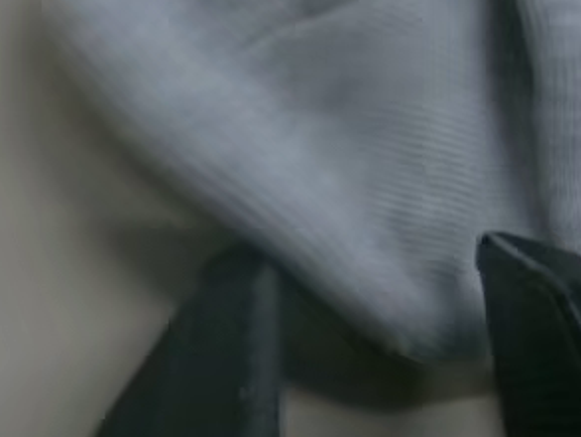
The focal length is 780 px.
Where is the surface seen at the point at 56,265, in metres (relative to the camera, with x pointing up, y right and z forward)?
(-0.005, -0.026, 0.087)

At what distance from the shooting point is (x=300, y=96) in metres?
0.102

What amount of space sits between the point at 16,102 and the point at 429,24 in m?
0.057

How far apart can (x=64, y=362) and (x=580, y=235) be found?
0.231 ft

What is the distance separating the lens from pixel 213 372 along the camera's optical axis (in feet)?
0.223

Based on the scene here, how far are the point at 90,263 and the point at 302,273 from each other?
0.024m

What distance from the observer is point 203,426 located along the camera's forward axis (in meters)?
0.064

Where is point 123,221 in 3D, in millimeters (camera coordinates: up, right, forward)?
(0, -19, 90)

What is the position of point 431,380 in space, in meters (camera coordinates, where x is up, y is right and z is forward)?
(-0.020, 0.017, 0.097)

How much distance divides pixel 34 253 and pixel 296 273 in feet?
0.096

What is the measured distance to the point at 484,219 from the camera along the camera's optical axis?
10.5 cm

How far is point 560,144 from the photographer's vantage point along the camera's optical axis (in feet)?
0.378

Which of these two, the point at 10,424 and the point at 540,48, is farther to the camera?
the point at 540,48

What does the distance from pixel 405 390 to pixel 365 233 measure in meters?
0.020

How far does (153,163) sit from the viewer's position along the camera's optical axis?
9.0 cm

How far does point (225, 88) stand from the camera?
9.4 centimetres

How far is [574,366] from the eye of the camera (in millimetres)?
69

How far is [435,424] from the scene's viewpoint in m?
0.098

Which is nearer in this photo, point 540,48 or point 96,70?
point 96,70
